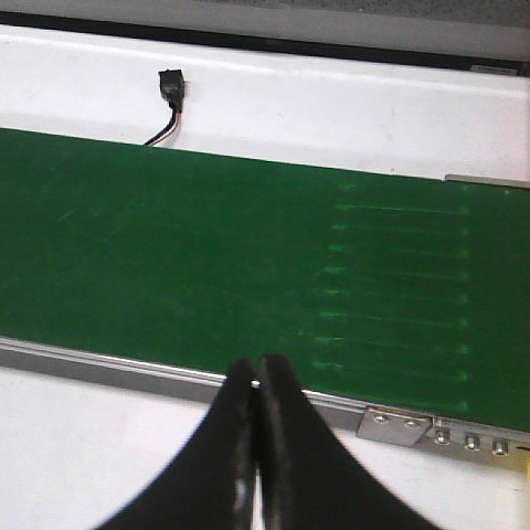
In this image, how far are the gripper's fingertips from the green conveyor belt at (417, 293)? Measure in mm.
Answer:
211 millimeters in a straight line.
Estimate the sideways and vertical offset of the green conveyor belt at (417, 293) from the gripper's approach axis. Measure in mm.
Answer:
It's 87 millimeters to the right and 59 millimeters down in the gripper's frame.
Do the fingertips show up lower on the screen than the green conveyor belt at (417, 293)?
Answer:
Yes.
